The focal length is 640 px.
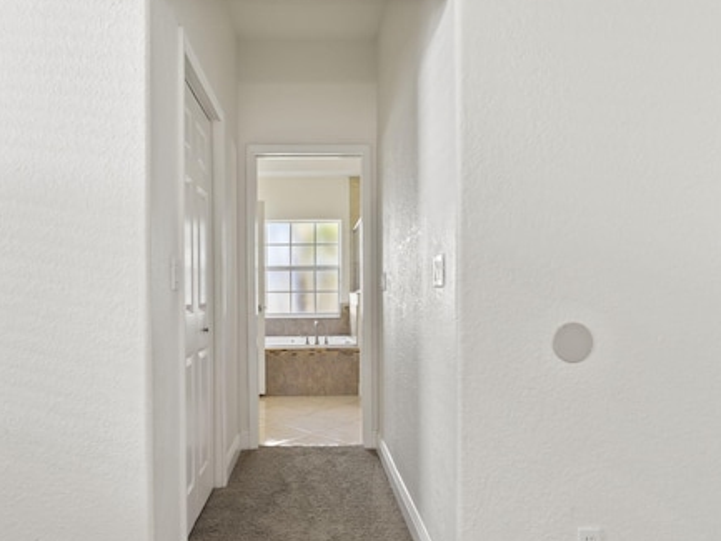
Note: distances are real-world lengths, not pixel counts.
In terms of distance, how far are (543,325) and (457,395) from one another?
33 centimetres

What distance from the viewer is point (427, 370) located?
2.50 metres

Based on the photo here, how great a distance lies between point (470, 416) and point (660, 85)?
1.15 m

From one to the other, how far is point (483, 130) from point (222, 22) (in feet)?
6.99

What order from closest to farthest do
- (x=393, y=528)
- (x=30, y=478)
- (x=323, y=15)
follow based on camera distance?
(x=30, y=478) < (x=393, y=528) < (x=323, y=15)

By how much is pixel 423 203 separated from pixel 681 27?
1.00 meters

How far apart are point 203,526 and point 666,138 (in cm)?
239

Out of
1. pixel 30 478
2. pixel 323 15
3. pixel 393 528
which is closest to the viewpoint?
pixel 30 478

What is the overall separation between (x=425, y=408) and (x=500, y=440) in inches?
24.5

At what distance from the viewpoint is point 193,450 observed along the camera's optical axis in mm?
2863

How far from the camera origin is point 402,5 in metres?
3.12

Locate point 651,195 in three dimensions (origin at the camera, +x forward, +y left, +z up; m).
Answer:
(2.00, -0.87, 0.22)

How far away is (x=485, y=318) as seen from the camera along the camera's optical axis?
1.95 meters

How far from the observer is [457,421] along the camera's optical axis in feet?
6.41

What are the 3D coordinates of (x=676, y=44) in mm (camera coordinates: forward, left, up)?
(2026, -941, 674)

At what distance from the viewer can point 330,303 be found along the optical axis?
25.6 ft

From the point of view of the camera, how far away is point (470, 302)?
1.95 m

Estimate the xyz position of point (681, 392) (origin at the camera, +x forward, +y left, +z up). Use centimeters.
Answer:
(199, -97, -37)

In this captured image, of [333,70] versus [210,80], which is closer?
[210,80]

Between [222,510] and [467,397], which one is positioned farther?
[222,510]

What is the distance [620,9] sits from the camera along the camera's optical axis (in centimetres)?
201

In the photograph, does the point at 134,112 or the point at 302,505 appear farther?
the point at 302,505

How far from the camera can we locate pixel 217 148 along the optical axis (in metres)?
3.57
